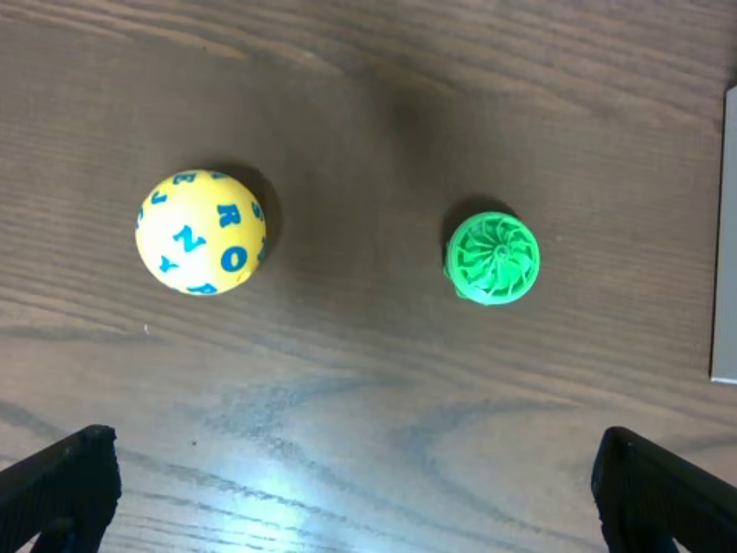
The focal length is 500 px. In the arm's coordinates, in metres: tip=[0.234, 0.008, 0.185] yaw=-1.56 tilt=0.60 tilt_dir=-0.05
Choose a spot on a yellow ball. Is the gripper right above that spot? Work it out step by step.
Yellow ball: at (200, 235)
Where the gripper would land: (331, 385)
Offset right in the picture ≈ -0.064 m
Offset up in the picture ≈ 0.073 m
Picture right, in the arm's axes = (cos(yaw), sin(yaw)) = (cos(-1.56), sin(-1.56)) = (0.011, -1.000)
Picture up, in the arm's axes = (-sin(yaw), cos(yaw)) = (1.000, 0.011)
Move = offset right × picture right + offset up × picture up = -0.064 × (0.011, -1.000) + 0.073 × (1.000, 0.011) = (0.072, 0.065) m
Goal = tip + move = (0.234, 0.008) + (0.072, 0.065) = (0.306, 0.073) m
Distance to move = √(0.072² + 0.065²) = 0.097 m
Lined up (within 0.02 m)? 0.097 ≥ 0.02, so no
